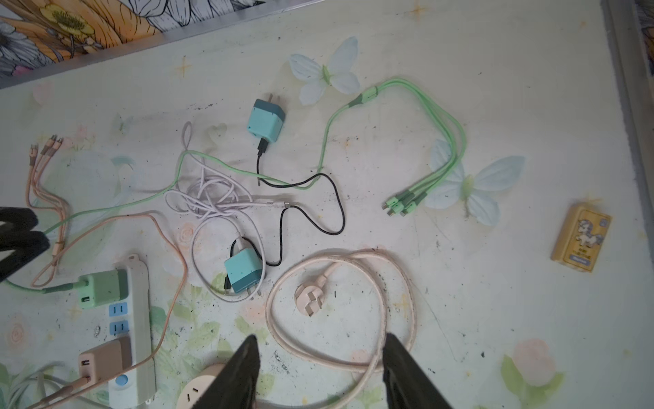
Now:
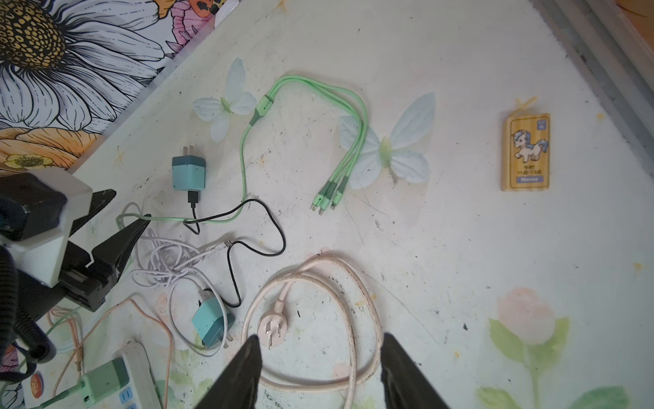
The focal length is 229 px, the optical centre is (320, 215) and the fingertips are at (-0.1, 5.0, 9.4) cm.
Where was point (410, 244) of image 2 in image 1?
[461, 272]
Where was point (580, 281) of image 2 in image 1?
[583, 349]
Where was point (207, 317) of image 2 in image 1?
[244, 265]
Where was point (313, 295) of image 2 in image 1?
[355, 283]
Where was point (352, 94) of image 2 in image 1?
[456, 125]
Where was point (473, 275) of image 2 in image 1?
[504, 316]
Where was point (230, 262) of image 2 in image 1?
[281, 222]
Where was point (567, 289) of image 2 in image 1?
[571, 352]
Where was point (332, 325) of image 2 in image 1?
[365, 314]
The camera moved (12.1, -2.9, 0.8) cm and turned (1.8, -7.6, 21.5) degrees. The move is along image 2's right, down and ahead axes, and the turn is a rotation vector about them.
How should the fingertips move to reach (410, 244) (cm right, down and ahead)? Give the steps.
Match in image 1: (461, 272)
Lens distortion: small
Corrected for the turn = (461, 272) rotated by (-1.8, 7.6, -21.5) degrees = (522, 218)
Shift in x = 522 - 410 = 112 px
Pixels from centre = 522 - 320 = 202 px
Depth = (focal length * move right - pixels from centre * move ahead) / shift = (229 * 12.1 - 202 * 0.8) / 112 = (2770.9 - 161.6) / 112 = 2609.3 / 112 = 23.3 cm
Right of the camera: about 9.2 cm
Down from the camera: about 2.7 cm
Offset = (right, down, depth) - fingertips = (9.2, 2.7, 23.3) - (-0.1, 5.0, 9.4) = (9.3, -2.3, 13.9) cm
Is that point where the fingertips would close? no
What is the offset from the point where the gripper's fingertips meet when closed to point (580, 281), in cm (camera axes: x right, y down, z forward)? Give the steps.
Match in image 1: (583, 349)
Lens distortion: small
Corrected for the turn = (583, 349) rotated by (-1.8, 7.6, -21.5) degrees = (714, 251)
Shift in x = 714 - 580 = 134 px
Pixels from centre = 714 - 320 = 394 px
Depth = (focal length * move right - pixels from centre * move ahead) / shift = (229 * 12.1 - 394 * 0.8) / 134 = (2770.9 - 315.2) / 134 = 2455.7 / 134 = 18.3 cm
Right of the camera: about 20.8 cm
Down from the camera: about 4.8 cm
Offset = (right, down, depth) - fingertips = (20.8, 4.8, 18.3) - (-0.1, 5.0, 9.4) = (20.9, -0.2, 8.9) cm
Is that point where the fingertips would close? no
